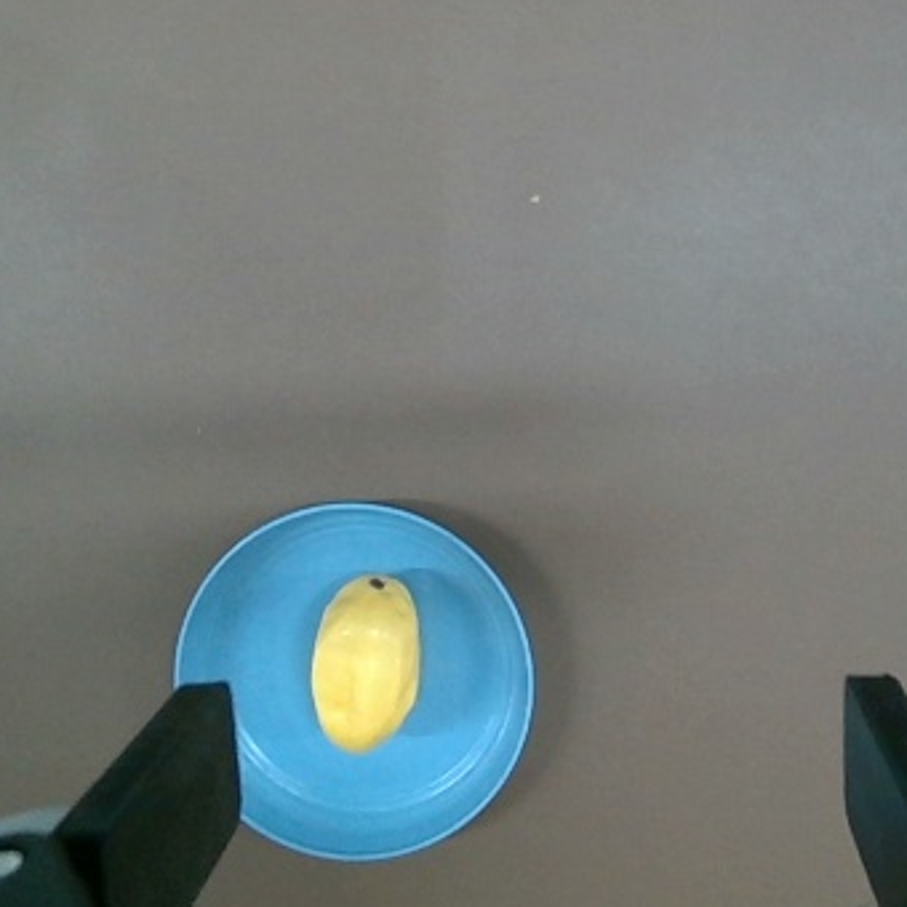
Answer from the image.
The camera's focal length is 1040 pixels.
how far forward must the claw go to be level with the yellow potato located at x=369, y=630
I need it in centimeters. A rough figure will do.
Approx. 35 cm
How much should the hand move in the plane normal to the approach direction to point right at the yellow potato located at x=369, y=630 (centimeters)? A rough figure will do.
11 cm left; 14 cm down
